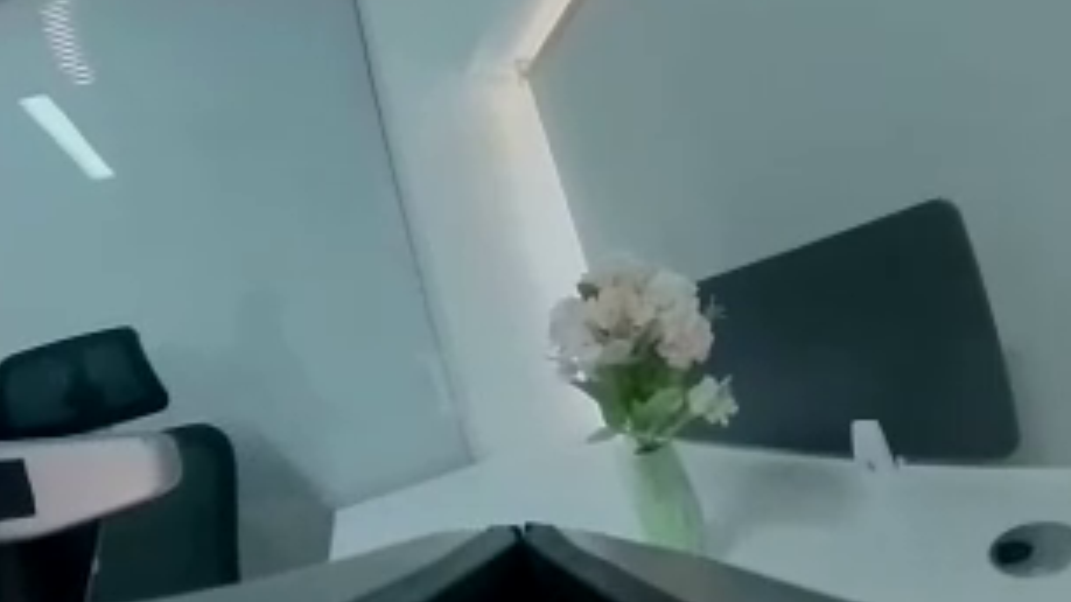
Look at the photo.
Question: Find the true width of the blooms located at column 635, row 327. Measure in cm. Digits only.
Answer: 11.0

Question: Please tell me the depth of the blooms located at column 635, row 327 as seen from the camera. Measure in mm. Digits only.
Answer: 366

